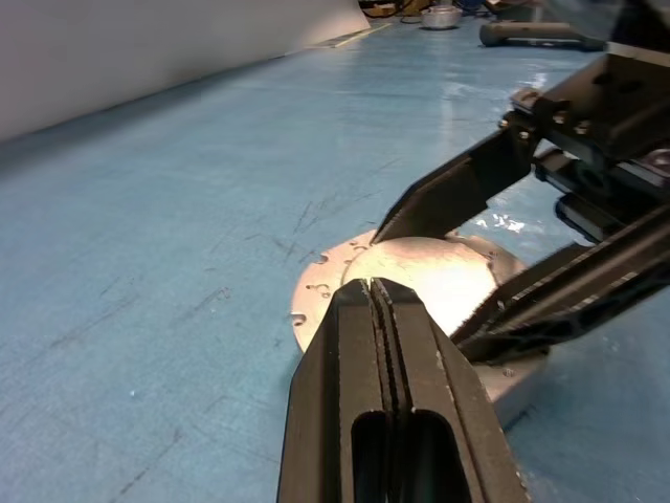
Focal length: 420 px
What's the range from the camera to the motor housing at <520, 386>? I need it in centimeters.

around 12.2 cm

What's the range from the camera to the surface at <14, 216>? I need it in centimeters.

around 30.5 cm

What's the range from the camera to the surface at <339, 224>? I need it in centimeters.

around 26.4 cm

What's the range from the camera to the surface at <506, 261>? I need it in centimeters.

around 15.3 cm

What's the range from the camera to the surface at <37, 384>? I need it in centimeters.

around 17.2 cm

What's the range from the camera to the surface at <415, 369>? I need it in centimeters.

around 6.7 cm

